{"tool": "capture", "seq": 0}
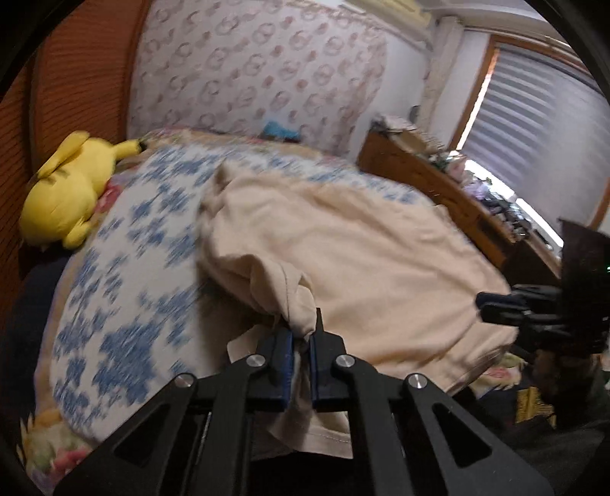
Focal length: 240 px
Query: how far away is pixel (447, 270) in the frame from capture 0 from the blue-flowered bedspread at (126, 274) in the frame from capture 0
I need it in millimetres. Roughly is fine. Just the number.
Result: 397
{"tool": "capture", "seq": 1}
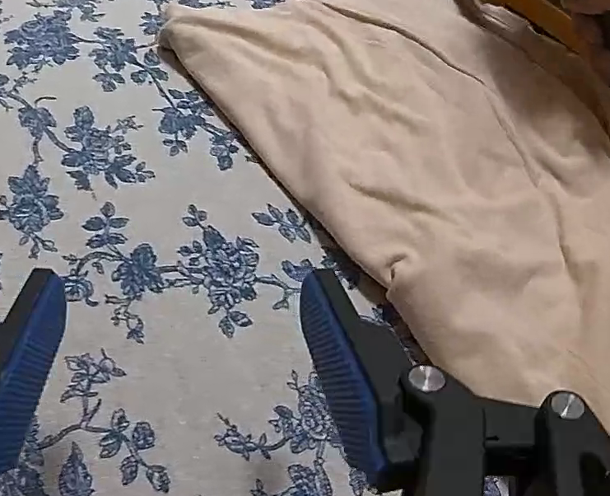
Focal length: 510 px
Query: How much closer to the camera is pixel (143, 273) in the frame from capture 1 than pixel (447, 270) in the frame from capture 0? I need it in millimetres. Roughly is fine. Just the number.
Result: 110
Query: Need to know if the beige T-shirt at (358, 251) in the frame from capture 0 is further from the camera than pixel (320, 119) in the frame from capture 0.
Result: No.
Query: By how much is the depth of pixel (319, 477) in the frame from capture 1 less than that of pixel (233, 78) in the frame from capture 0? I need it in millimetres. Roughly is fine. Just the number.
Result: 1347
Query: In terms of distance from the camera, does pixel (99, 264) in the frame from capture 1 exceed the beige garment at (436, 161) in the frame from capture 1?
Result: No.
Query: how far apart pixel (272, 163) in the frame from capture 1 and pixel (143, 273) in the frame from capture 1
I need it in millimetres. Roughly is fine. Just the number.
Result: 85
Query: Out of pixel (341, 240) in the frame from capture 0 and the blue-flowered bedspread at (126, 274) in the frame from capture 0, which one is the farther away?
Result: pixel (341, 240) in the frame from capture 0
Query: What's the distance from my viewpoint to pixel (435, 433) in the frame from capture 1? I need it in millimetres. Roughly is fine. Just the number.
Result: 74
